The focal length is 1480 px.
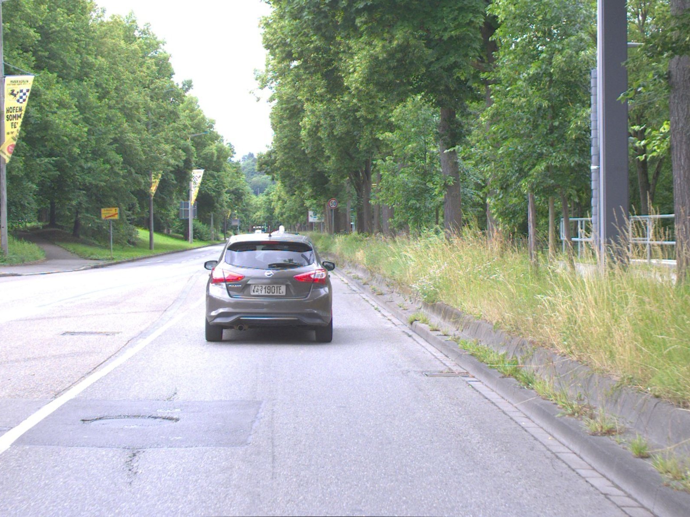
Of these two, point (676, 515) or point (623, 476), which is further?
point (623, 476)

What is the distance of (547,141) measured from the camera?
25410 mm

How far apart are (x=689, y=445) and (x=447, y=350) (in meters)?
10.2

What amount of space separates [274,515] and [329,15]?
23.5 meters

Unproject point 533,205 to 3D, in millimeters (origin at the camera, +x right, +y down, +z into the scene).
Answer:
(3427, -960, 26981)

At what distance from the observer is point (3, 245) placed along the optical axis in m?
61.0

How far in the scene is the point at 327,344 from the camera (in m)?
20.2

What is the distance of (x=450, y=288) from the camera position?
24.8 metres

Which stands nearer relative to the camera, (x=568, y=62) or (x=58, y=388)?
(x=58, y=388)

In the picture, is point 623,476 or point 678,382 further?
point 678,382

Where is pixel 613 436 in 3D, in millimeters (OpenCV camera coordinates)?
(1819, 1203, 10075)

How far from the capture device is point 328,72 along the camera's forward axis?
41095mm

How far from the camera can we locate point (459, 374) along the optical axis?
1615 centimetres

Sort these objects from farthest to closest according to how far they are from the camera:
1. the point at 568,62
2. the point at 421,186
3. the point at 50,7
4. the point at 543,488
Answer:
the point at 50,7 > the point at 421,186 > the point at 568,62 > the point at 543,488

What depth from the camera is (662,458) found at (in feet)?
30.0

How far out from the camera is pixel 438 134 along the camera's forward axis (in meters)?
48.4

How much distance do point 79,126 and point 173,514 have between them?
58.1 meters

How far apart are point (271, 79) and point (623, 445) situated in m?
56.6

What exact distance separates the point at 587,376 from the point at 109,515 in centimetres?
584

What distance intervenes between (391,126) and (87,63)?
2816 centimetres

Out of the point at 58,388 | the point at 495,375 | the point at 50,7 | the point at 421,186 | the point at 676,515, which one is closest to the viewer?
the point at 676,515

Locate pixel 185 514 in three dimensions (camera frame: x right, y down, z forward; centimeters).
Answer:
(-86, 138, 799)

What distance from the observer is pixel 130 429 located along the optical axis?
11.4 m
